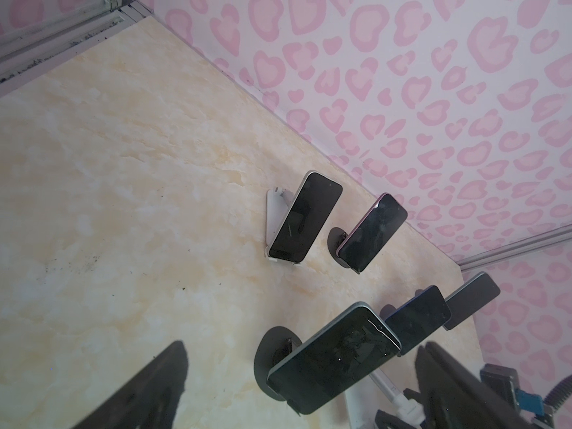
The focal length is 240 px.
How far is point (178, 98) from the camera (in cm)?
42.5
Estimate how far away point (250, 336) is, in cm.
33.4
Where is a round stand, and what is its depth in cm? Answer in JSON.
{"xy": [280, 341], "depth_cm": 35.5}
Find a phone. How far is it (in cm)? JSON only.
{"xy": [355, 344], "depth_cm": 26.1}
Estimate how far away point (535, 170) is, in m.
0.610
